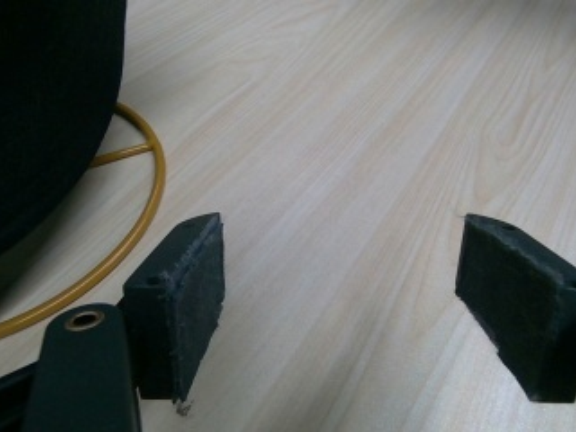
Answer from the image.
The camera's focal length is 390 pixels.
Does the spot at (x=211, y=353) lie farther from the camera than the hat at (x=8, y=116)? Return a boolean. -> True
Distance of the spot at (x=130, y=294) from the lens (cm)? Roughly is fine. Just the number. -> 7
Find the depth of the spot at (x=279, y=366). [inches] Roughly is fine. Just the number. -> 6
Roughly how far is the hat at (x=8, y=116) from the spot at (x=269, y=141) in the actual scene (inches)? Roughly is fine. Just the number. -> 5
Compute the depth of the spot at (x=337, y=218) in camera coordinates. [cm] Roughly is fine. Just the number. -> 19
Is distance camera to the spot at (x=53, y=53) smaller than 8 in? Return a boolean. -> True
